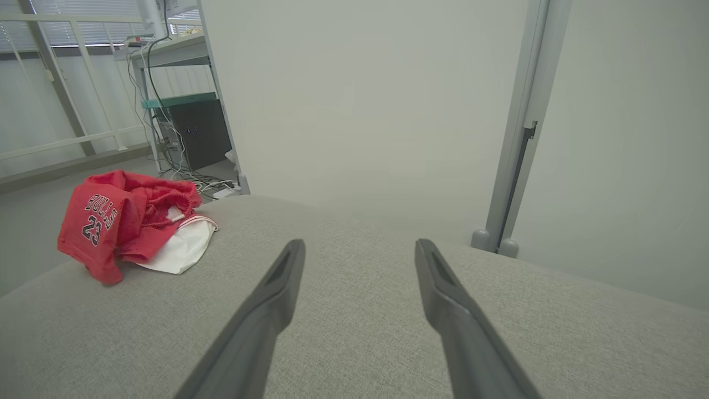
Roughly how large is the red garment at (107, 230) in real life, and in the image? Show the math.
Actual size ≈ 15.6 cm
Opposite edges: (80, 261), (154, 178)
Apparent size = √((154 − 80)² + (261 − 178)²) = 111 px
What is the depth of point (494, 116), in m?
0.560
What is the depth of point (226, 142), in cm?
219.4
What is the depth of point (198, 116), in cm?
198.4
